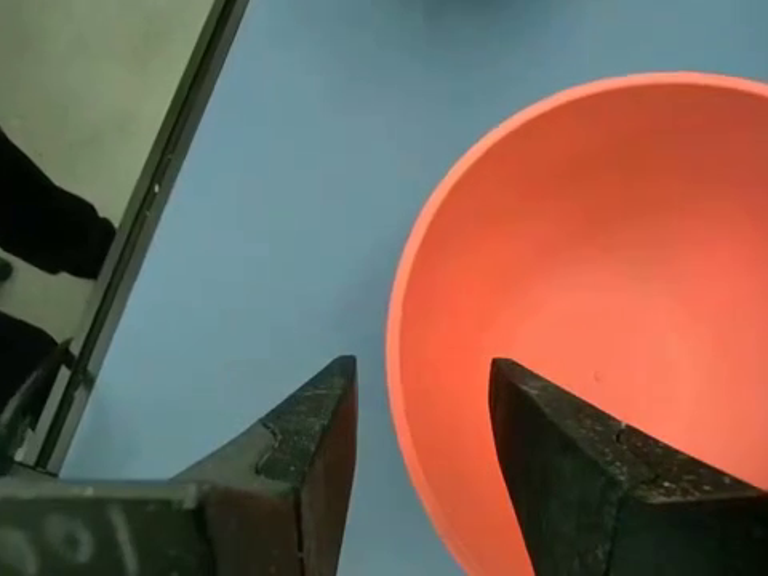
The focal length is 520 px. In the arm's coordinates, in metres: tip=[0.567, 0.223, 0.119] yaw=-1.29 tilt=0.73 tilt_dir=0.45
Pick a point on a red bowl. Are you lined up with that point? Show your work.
Red bowl: at (644, 255)
Going straight down, the gripper lands at: (435, 428)
Gap right in the image ≈ 0.079 m
Gap up in the image ≈ 0.058 m
Image right, in the arm's axes = (cos(yaw), sin(yaw)) = (cos(-1.29), sin(-1.29)) = (0.277, -0.961)
Image up, in the arm's axes = (-sin(yaw), cos(yaw)) = (0.961, 0.277)
Move = gap right * image right + gap up * image up = 0.079 * (0.277, -0.961) + 0.058 * (0.961, 0.277) = (0.078, -0.060) m
New position = tip + move = (0.567, 0.223) + (0.078, -0.060) = (0.645, 0.163) m
Distance to move = sqrt(0.078^2 + (-0.060)^2) = 0.098 m
Lined up (within 0.02 m)? 0.098 >= 0.02, so no
